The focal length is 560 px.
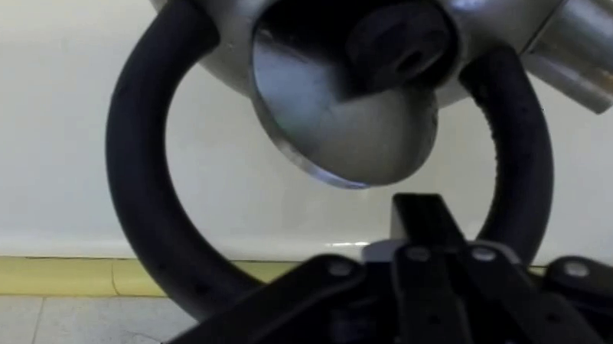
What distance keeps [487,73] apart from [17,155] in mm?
308

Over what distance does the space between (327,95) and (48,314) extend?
291 mm

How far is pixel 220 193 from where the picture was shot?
0.343m

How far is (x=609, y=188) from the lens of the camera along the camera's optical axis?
12.69 inches

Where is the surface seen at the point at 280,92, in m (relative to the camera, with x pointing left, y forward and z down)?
(0.007, 0.162, -0.023)

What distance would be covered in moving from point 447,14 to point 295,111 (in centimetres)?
5.1

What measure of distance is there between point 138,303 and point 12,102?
15.7 cm

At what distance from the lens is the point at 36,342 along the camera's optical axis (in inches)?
14.18

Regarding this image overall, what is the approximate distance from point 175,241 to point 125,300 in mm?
252

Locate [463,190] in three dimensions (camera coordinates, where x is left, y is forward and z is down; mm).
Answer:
(-94, 334, 11)

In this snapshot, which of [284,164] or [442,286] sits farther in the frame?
[284,164]

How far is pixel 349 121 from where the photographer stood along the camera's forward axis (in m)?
0.165

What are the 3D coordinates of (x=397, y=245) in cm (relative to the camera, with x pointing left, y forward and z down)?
(-2.2, 13.6, 1.8)

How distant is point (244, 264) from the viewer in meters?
0.341

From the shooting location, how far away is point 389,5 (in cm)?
15.3

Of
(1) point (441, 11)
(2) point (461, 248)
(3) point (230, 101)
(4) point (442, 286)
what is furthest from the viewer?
(3) point (230, 101)

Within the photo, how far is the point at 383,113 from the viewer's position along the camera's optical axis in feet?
0.552

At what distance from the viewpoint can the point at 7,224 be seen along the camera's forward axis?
1.158ft

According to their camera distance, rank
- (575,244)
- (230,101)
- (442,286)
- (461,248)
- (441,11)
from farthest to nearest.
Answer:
(230,101) > (575,244) > (441,11) > (461,248) > (442,286)

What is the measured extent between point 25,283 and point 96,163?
9.4 centimetres

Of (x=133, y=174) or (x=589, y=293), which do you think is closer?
(x=589, y=293)

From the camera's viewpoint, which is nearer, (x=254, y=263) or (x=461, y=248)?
(x=461, y=248)

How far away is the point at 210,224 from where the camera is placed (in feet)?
1.106
